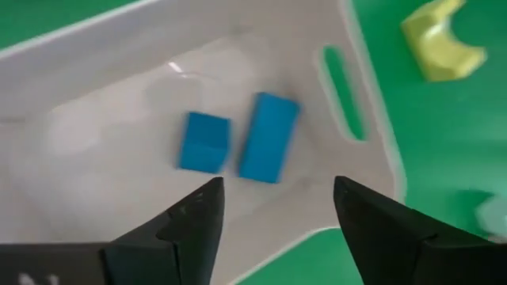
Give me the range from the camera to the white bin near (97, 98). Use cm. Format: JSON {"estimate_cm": 15.3}
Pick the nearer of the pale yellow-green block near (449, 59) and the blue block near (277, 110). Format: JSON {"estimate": "blue block"}
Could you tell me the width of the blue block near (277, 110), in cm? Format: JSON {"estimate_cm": 2.9}
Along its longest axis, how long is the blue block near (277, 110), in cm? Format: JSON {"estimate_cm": 5.9}
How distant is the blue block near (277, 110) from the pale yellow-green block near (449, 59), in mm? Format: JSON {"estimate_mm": 161}
